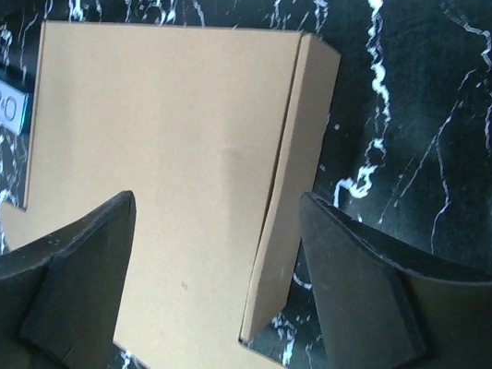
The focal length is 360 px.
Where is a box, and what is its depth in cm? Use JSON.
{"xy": [203, 120], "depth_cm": 22.7}
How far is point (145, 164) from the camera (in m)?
0.256
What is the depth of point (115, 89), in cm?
27.3
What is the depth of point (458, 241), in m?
0.204
